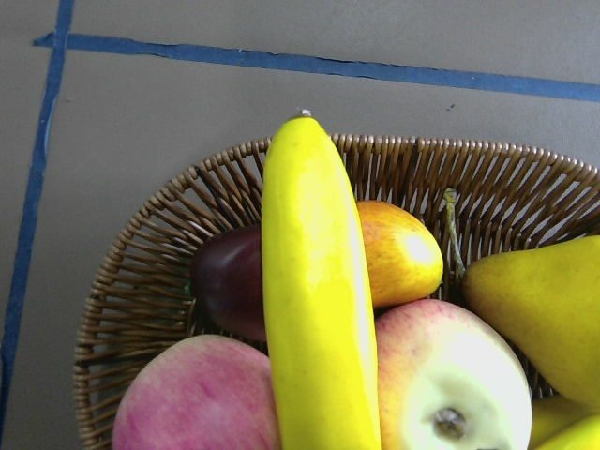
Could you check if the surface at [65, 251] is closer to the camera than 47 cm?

yes

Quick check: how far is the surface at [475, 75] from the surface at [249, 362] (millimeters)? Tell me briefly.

The surface at [475, 75] and the surface at [249, 362] sit about 205 mm from each other.

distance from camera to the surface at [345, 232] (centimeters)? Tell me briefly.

From where the picture was taken, the surface at [345, 232] is about 15.9 cm away.

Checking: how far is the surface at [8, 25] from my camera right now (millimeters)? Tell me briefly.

Relative to the camera, the surface at [8, 25] sits at a depth of 271 mm.

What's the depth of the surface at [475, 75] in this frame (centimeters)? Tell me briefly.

From the lens, the surface at [475, 75] is about 25.6 cm away.

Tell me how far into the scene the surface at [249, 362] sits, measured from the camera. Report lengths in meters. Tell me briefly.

In camera coordinates, the surface at [249, 362] has a depth of 0.188 m.

